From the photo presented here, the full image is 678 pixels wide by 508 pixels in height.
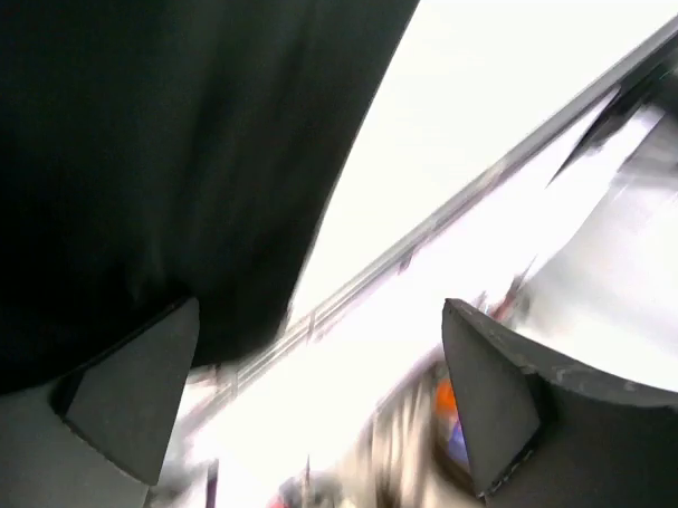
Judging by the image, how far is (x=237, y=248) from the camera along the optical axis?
14.5 centimetres

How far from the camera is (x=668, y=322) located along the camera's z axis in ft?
2.784

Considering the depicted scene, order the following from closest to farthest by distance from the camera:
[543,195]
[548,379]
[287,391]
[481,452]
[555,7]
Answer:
[548,379] → [481,452] → [555,7] → [287,391] → [543,195]

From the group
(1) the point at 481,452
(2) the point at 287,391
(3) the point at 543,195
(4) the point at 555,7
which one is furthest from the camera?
(3) the point at 543,195

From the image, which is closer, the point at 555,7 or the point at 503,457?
the point at 503,457

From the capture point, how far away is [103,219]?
3.99 inches

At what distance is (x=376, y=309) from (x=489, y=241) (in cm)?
17.4

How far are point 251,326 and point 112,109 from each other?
12.2 centimetres

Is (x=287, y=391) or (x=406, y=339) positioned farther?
(x=406, y=339)

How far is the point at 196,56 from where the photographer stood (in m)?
0.090

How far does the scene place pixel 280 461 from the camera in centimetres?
45.6

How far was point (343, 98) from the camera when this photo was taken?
5.19 inches

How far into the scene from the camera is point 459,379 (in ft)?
0.419

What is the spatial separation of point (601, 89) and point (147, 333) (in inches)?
14.25

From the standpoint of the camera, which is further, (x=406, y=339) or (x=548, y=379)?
(x=406, y=339)

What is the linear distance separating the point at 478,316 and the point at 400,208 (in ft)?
0.362

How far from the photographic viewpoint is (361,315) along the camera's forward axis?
0.971 ft

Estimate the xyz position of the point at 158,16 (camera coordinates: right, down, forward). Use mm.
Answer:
(-33, -44, 80)

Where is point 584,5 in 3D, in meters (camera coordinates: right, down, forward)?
(0.120, -0.121, 0.214)

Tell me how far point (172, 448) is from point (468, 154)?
0.221 meters

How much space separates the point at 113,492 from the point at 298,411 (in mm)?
277

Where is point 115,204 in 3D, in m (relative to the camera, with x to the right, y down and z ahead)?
(-0.052, -0.011, 0.101)

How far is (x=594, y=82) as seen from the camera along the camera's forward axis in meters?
0.309
